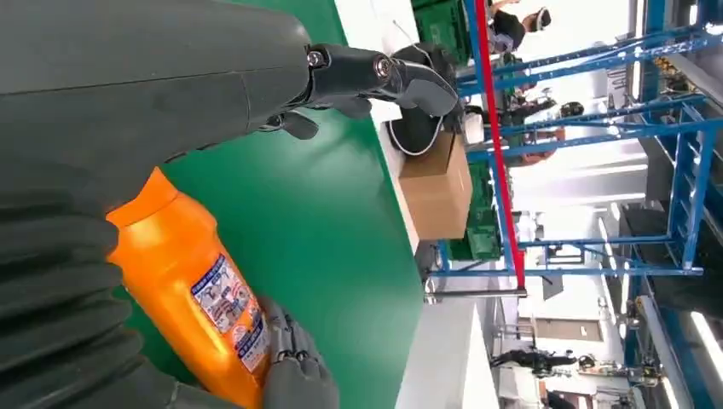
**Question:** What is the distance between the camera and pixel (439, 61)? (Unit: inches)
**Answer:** ~31.2 in

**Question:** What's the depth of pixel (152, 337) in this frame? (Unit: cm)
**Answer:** ~30.9 cm

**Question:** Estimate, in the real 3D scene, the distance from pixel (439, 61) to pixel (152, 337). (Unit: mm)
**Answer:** ~730 mm

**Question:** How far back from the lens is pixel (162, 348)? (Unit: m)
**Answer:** ~0.317 m

